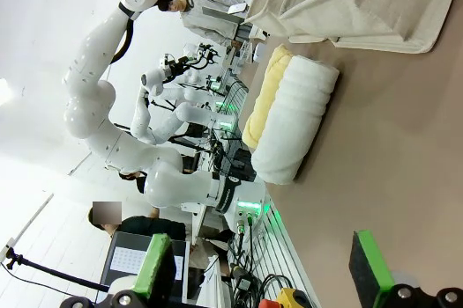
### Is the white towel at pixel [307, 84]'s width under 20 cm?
yep

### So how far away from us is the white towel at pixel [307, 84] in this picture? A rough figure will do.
47 cm

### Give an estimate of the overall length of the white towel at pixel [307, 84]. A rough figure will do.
21 cm

